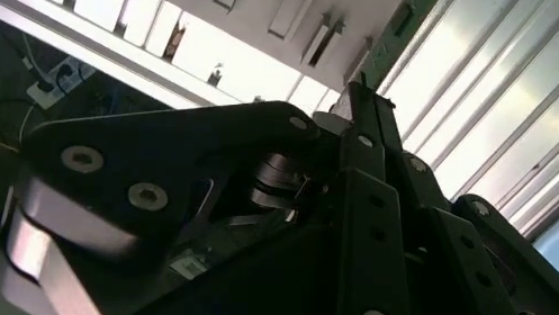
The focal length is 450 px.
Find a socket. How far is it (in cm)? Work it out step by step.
Location: (71, 81)
Edge pixels: (52, 70), (69, 92)
Apparent span = √((69 − 52)² + (92 − 70)²) = 28 px
Real span ≈ 7.4 cm
Distance from the camera = focal length × real span / apparent span = 450 × 7.4 / 28 = 118.9 cm
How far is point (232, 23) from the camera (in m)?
0.328
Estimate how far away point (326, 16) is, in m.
0.322
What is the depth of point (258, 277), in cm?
7.2
